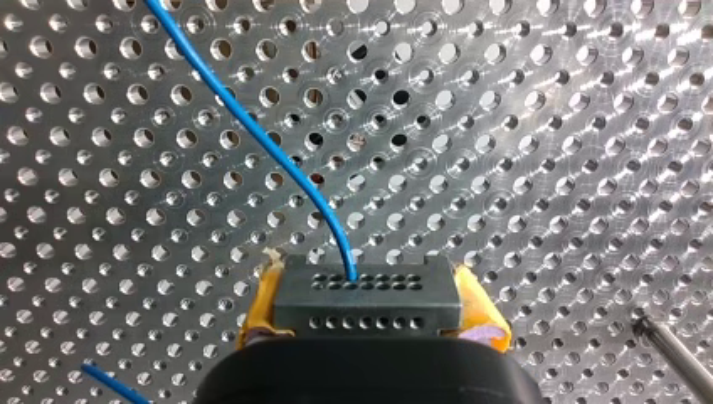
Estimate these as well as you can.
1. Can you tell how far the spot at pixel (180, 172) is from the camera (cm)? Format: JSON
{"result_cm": 24.5}
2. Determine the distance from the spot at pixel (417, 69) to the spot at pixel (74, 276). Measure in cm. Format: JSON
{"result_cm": 20.5}
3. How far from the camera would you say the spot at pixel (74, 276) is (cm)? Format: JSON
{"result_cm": 26.7}
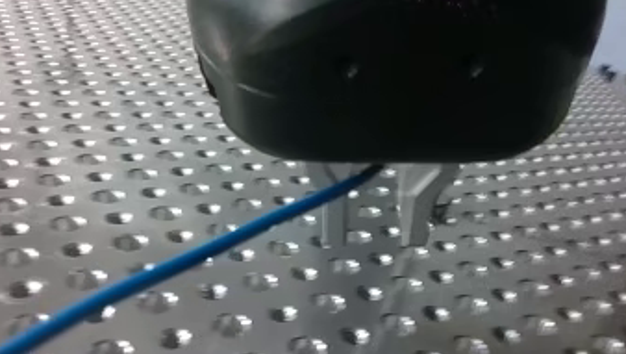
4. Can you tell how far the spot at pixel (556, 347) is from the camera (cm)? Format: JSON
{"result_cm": 15.2}
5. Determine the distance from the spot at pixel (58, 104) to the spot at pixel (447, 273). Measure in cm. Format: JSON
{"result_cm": 18.0}
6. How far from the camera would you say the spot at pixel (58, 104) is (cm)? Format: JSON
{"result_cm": 25.0}
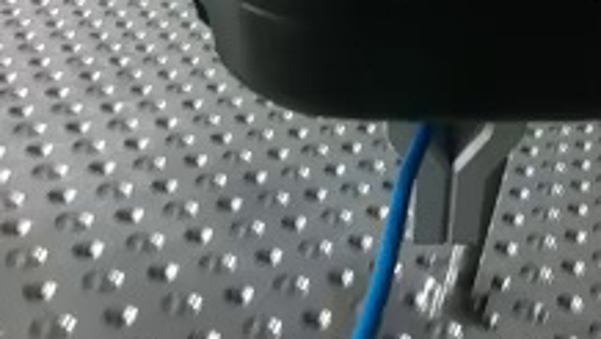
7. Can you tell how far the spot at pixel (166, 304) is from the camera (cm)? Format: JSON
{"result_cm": 19.8}
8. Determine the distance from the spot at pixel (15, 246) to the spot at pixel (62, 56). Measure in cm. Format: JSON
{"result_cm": 13.1}
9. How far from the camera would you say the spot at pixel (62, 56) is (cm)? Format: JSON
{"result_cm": 32.6}
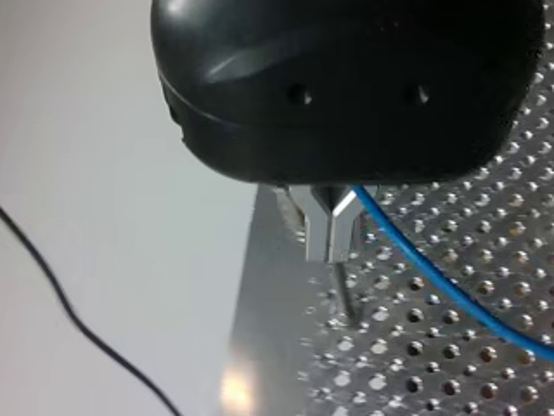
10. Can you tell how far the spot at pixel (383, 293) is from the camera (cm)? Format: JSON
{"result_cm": 32.1}
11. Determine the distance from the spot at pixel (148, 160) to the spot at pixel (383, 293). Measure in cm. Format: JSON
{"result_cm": 21.6}
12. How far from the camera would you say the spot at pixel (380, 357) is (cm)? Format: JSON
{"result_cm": 30.3}
